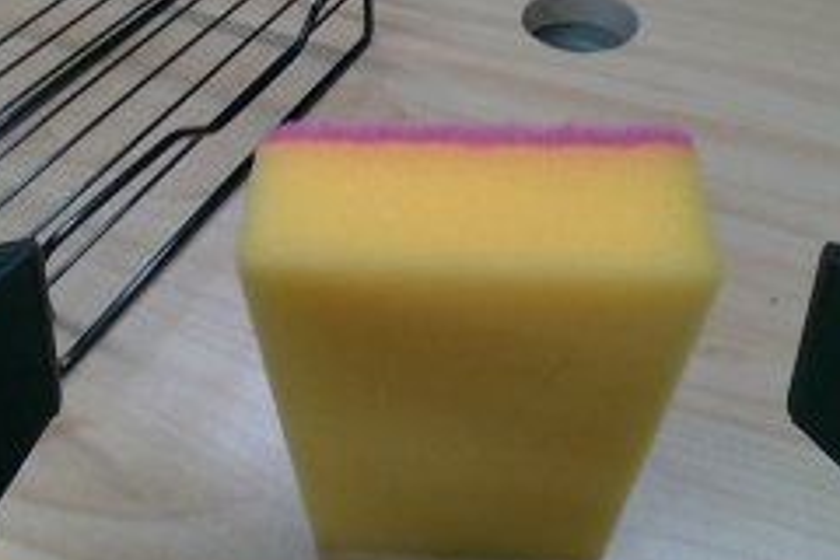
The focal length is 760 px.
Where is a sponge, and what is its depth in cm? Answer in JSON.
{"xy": [481, 264], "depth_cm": 10.9}
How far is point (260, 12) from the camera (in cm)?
35.6
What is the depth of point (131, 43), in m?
0.349
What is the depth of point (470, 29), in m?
0.336
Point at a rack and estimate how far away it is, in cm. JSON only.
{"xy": [145, 47], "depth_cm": 34.4}
